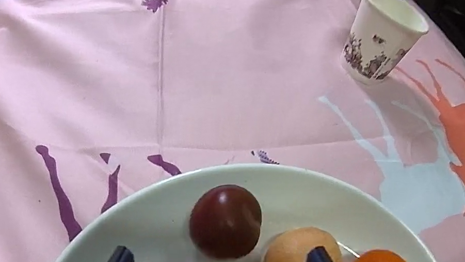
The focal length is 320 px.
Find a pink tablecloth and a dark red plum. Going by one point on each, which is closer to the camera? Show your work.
Pink tablecloth: at (167, 73), depth ≈ 26.6 cm
Dark red plum: at (225, 221), depth ≈ 15.8 cm
Comparison: 15.8 < 26.6
Answer: dark red plum
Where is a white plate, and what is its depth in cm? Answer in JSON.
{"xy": [322, 184], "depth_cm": 18.8}
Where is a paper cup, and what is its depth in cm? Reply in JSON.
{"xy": [384, 34], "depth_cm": 23.8}
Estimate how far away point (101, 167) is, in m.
0.210
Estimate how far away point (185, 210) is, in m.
0.176
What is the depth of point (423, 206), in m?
0.219
